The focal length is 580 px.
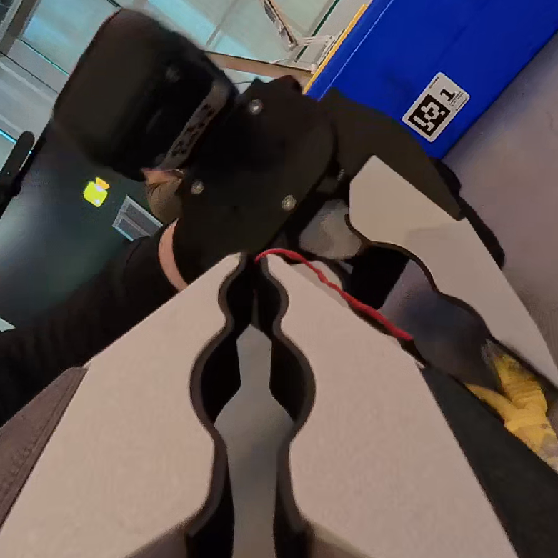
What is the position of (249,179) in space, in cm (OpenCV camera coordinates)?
(-1.3, -3.9, 23.4)

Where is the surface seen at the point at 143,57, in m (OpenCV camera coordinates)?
(-0.038, -0.061, 0.161)

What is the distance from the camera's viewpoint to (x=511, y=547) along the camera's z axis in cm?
6.7

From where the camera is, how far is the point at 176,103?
0.182 meters

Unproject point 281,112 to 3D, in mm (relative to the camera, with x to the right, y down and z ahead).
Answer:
(0, -65, 231)

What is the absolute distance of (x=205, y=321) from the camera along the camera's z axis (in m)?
0.104

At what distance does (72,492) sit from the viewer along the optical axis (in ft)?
0.232

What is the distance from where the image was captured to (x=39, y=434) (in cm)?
8.0

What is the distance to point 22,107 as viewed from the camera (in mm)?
4798

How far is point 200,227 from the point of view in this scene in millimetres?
242

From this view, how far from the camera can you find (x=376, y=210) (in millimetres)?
215

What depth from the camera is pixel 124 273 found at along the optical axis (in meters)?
0.378
